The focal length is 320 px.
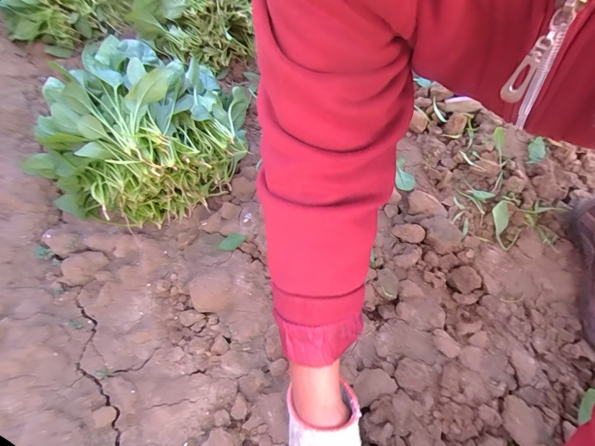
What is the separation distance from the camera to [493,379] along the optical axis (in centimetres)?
46.7

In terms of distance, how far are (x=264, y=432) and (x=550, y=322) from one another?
472mm

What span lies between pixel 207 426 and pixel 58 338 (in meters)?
0.254

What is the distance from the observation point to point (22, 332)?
452 mm

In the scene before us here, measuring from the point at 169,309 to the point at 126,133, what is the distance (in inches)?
11.32

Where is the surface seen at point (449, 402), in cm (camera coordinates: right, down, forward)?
(21.1, 25.0, 44.2)

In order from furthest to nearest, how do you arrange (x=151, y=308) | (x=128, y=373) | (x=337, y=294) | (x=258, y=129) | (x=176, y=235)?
(x=258, y=129) > (x=176, y=235) > (x=151, y=308) > (x=128, y=373) > (x=337, y=294)

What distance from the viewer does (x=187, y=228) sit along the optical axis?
606 mm

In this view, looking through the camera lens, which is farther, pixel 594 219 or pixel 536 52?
pixel 594 219

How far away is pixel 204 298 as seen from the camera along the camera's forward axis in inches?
19.53

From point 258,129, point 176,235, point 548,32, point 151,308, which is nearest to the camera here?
point 548,32

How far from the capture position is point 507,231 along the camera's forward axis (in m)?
0.568

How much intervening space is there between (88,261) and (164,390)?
24.4cm

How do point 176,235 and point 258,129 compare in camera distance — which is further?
point 258,129

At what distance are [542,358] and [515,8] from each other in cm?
53.3

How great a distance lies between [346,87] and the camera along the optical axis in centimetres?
22.4

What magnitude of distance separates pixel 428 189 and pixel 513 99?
49.6 cm

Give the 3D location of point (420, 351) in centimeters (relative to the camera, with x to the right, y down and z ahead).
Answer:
(18.8, 19.8, 48.9)

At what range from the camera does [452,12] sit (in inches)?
6.49

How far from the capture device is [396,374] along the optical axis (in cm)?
46.0

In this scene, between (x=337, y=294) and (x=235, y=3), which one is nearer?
(x=337, y=294)

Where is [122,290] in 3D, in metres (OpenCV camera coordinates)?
(-0.295, 0.113, 0.537)

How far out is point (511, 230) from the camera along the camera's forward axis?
22.25 inches
